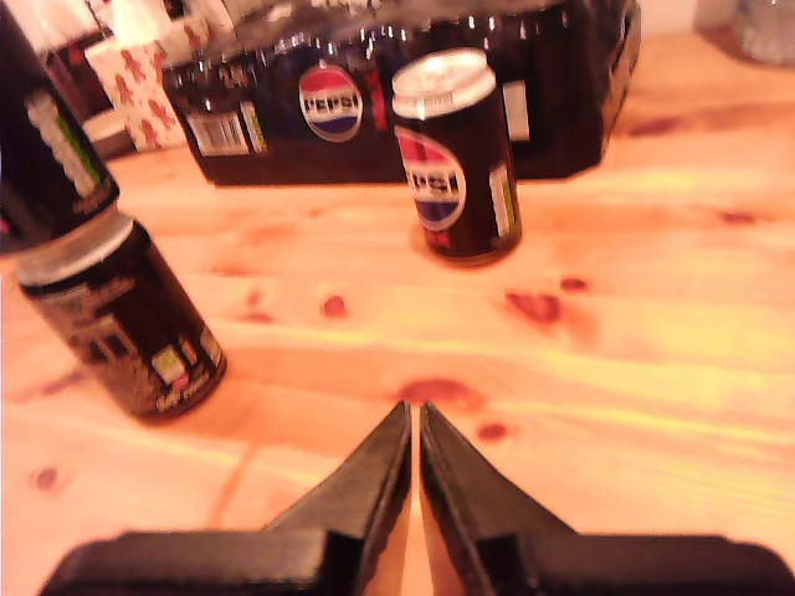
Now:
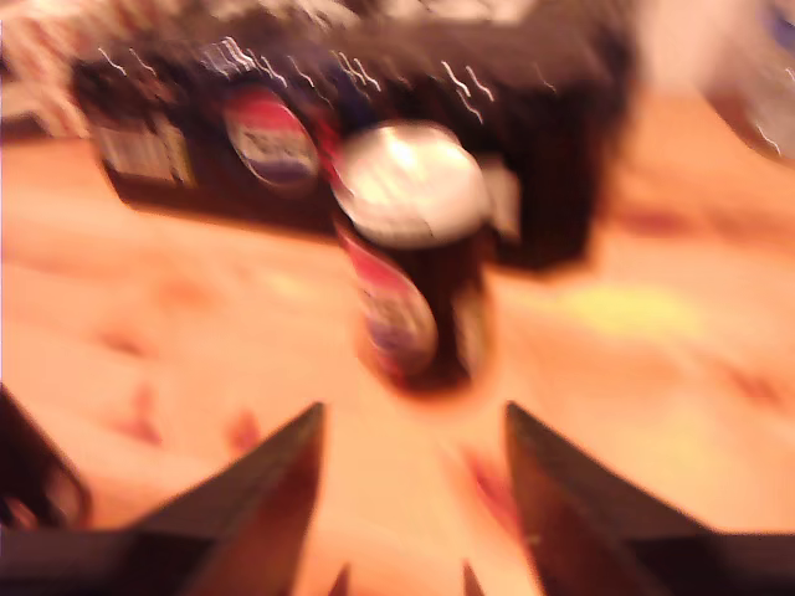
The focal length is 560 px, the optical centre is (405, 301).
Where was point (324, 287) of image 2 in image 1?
[381, 212]
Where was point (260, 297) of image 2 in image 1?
[331, 226]
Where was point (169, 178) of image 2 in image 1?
[245, 151]
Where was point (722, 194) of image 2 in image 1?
[708, 96]
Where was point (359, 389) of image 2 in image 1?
[419, 269]
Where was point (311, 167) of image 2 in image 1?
[359, 113]
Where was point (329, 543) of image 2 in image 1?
[410, 357]
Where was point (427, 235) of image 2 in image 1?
[457, 114]
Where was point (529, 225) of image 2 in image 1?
[541, 129]
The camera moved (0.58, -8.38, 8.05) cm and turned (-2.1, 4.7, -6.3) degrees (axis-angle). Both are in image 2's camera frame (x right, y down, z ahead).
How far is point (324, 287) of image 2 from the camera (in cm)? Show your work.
In image 1: (381, 212)
Lens distortion: small
Without the rotation = (381, 212) rotated by (2.1, -4.7, 6.3) degrees = (346, 186)
Disparity in y = 186 - 287 = -101 px
Pixels from centre = 186 - 301 = -115 px
Depth = (focal length * move down - pixels from centre * move ahead) / disparity = (560 * (-8.38) - (-115) * 8.05) / (-101) = (-4692.8 - (-925.75)) / (-101) = -3767.05 / (-101) = 37.3 cm
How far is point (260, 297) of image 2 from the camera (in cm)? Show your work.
In image 1: (331, 226)
Lens distortion: small
Without the rotation = (331, 226) rotated by (2.1, -4.7, 6.3) degrees = (293, 193)
Disparity in y = 193 - 297 = -104 px
Pixels from centre = 193 - 301 = -108 px
Depth = (focal length * move down - pixels from centre * move ahead) / disparity = (560 * (-8.38) - (-108) * 8.05) / (-104) = (-4692.8 - (-869.4)) / (-104) = -3823.4 / (-104) = 36.8 cm
